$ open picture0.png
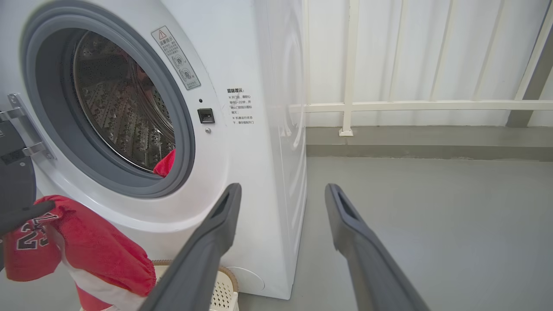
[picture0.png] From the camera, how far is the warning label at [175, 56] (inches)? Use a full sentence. Looking through the camera, the warning label at [175, 56] is about 10.9 inches away.
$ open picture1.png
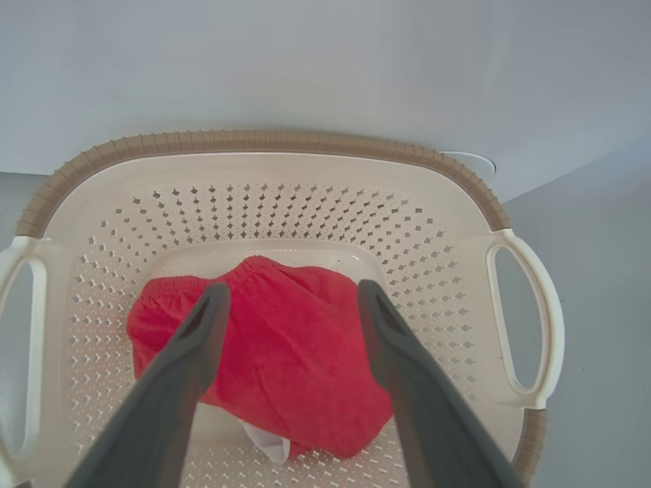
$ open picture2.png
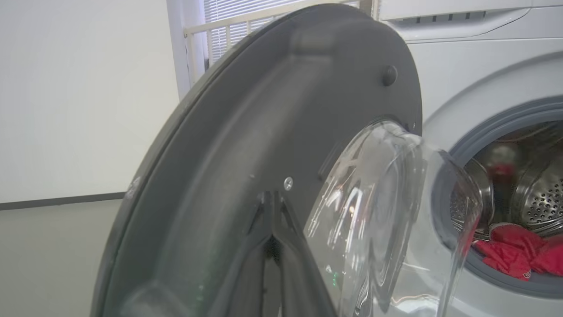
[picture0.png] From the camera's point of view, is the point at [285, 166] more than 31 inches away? no
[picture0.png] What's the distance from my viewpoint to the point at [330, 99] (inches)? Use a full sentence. The estimated depth of the point at [330, 99] from the camera is 45.1 inches.
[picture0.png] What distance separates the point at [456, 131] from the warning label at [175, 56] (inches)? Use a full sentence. The Euclidean distance from the point at [456, 131] to the warning label at [175, 56] measures 54.0 inches.
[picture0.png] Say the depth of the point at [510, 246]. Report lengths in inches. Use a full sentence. The point at [510, 246] lies at roughly 22.6 inches from the camera.
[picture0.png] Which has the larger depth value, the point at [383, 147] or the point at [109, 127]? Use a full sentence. Of the point at [383, 147] and the point at [109, 127], the camera is farther from the point at [383, 147].
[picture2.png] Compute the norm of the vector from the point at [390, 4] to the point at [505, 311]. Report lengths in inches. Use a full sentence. From the point at [390, 4] to the point at [505, 311] it is 23.4 inches.
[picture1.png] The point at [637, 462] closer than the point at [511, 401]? no
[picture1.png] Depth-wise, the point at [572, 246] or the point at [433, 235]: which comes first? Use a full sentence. Between the point at [572, 246] and the point at [433, 235], the one closer to the camera is the point at [433, 235].
